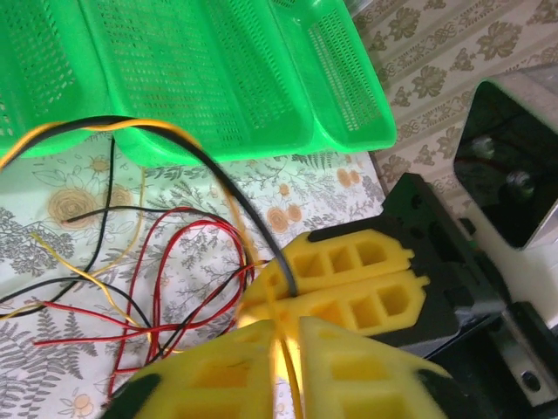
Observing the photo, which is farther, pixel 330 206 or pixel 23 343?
pixel 330 206

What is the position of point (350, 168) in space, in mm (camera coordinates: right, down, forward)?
(136, -82, 679)

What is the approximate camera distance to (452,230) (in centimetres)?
13.6

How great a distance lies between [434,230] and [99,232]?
30.0 centimetres

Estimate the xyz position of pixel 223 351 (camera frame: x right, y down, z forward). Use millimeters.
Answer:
(-13, 30, 73)

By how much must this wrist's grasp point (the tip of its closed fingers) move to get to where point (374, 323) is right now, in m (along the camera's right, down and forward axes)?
(0.028, 0.002, 0.016)

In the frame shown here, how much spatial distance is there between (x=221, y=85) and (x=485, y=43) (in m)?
0.505

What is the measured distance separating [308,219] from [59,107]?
0.360 m

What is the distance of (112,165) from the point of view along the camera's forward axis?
35.1cm

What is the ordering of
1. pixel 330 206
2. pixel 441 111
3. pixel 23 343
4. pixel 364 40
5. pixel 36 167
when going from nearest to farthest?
pixel 23 343
pixel 36 167
pixel 330 206
pixel 441 111
pixel 364 40

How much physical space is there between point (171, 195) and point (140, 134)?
12.2cm

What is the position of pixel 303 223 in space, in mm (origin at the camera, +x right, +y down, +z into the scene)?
(34, 20, 531)

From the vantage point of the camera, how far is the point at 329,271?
0.122 meters

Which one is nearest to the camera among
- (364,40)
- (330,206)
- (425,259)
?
(425,259)

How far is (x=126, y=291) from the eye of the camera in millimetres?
324

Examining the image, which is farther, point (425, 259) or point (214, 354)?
point (425, 259)

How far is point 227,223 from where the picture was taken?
0.423 metres

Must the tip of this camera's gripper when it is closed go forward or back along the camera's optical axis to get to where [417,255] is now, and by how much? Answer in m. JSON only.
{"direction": "forward", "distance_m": 0.032}

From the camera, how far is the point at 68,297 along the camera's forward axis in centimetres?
28.9

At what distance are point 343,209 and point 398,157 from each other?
0.812ft

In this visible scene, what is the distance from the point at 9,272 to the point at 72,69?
0.556 feet

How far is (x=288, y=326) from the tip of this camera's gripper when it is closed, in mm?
17

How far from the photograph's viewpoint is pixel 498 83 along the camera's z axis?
0.096 metres

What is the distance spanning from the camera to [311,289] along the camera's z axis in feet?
0.388

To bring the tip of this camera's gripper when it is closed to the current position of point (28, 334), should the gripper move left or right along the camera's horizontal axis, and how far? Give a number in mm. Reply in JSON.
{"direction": "left", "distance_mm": 201}

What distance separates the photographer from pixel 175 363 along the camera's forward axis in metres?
0.069

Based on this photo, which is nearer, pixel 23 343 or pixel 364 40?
pixel 23 343
